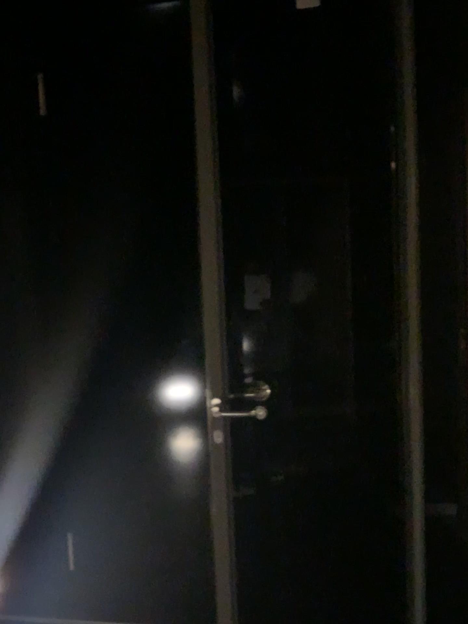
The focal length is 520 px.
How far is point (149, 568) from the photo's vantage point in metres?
2.14

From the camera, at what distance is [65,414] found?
7.08ft

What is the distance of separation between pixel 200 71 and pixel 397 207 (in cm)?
81

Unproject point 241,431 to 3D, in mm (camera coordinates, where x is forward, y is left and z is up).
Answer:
(2029, -32, -488)

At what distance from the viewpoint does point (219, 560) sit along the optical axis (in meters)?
2.02

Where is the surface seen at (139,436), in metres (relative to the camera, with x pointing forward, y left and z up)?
(2.11, 0.38, -0.53)

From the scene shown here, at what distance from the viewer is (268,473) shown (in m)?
2.03

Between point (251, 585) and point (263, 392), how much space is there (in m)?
0.79

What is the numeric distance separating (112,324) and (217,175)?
0.74 meters

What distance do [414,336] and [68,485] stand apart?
4.94ft

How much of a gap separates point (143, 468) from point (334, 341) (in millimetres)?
917

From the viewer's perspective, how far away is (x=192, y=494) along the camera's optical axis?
2.09 m

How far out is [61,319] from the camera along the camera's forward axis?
2.13m

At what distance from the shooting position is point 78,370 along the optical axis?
213 centimetres

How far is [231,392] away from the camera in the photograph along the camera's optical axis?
6.35ft

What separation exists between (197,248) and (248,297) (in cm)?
27

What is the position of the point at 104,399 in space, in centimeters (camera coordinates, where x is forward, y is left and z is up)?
(212, 52, -38)

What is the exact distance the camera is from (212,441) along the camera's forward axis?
185 centimetres
